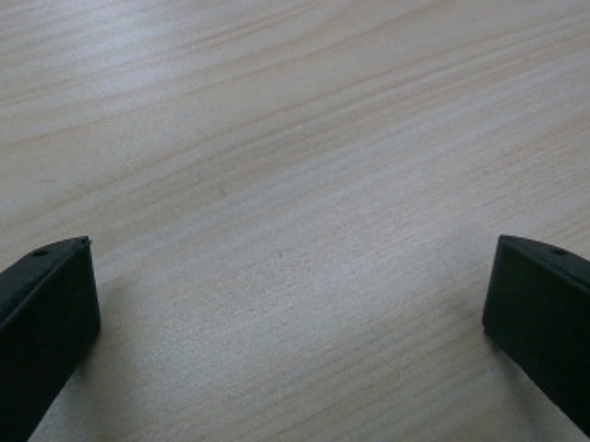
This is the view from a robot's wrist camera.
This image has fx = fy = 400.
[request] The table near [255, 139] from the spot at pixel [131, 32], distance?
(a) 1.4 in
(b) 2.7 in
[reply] b
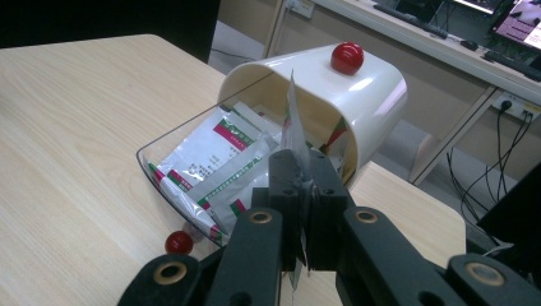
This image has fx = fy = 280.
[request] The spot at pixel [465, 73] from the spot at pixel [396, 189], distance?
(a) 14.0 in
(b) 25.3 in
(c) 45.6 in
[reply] c
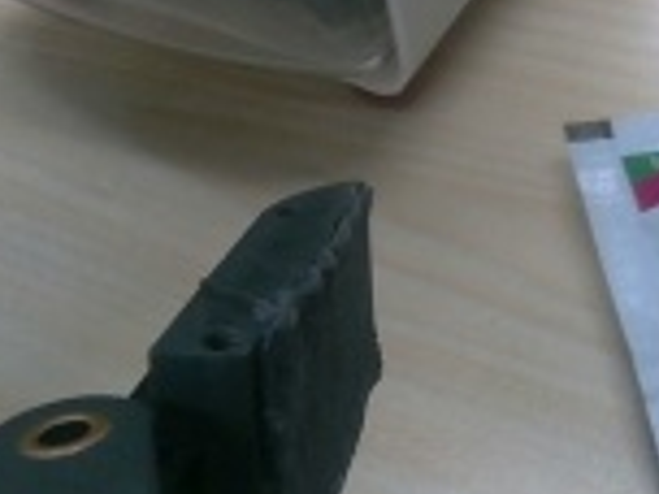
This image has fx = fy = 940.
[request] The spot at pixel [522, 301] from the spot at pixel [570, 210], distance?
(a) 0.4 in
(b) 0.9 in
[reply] b
